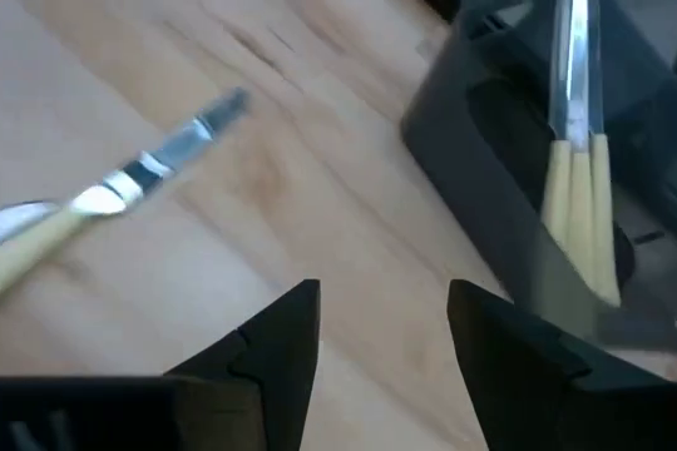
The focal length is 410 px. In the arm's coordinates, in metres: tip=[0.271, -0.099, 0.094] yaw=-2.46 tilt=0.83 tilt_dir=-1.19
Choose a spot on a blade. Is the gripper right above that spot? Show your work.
Blade: pixel (571, 38)
Going straight down, the gripper lands at: (309, 346)
Error right in the picture ≈ 0.131 m
Error up in the picture ≈ 0.169 m
Picture right, in the arm's axes = (cos(yaw), sin(yaw)) = (cos(-2.46), sin(-2.46)) = (-0.777, -0.630)
Picture up, in the arm's axes = (-sin(yaw), cos(yaw)) = (0.630, -0.777)
Move = error right × picture right + error up × picture up = 0.131 × (-0.777, -0.630) + 0.169 × (0.630, -0.777) = (0.005, -0.214) m
New position = tip + move = (0.271, -0.099) + (0.005, -0.214) = (0.276, -0.313) m
Length of the move = √(0.005² + (-0.214)²) = 0.214 m
Lined up (within 0.02 m)? 0.214 ≥ 0.02, so no
